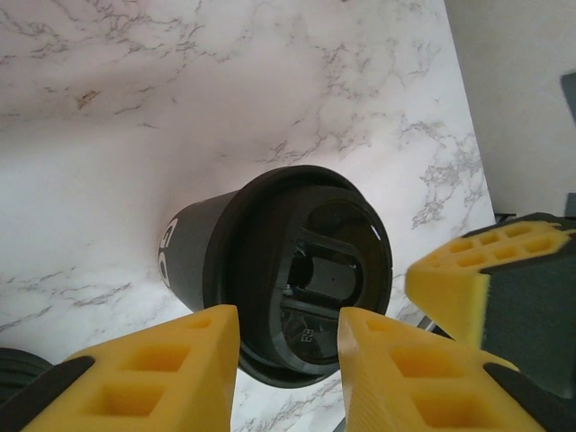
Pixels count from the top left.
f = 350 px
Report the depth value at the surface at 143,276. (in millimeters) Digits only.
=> 208
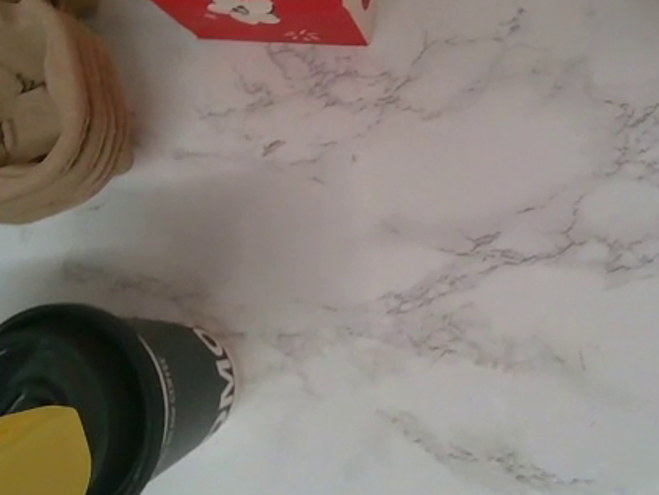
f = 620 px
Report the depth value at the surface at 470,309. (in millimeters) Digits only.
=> 316
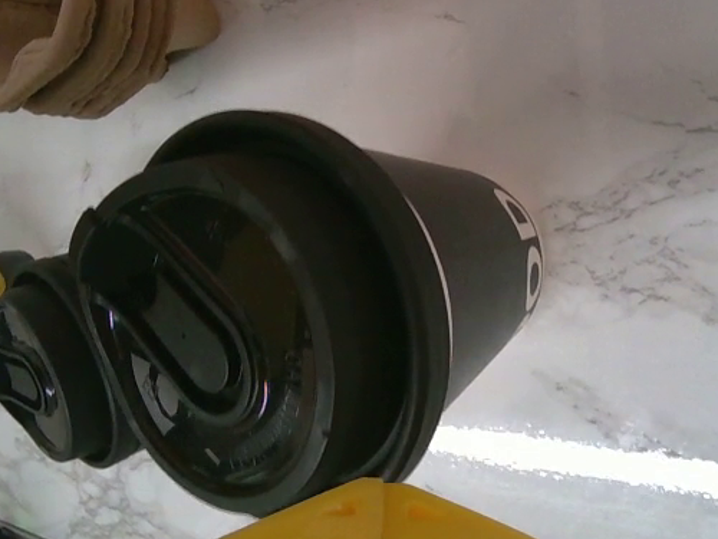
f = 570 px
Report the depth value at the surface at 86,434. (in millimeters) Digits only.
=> 209
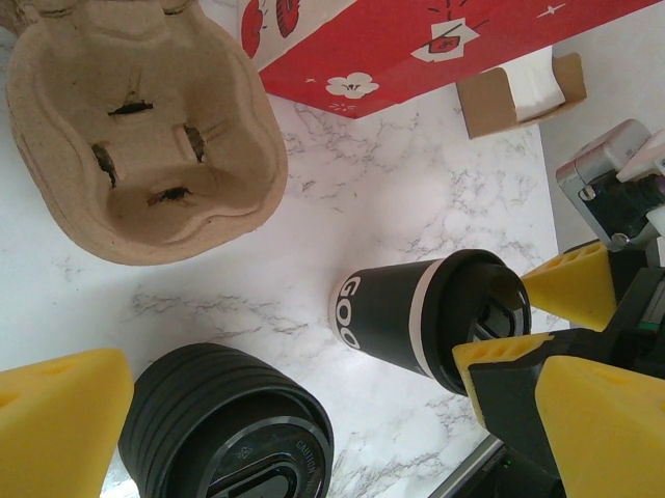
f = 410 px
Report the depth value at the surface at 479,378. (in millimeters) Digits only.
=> 181
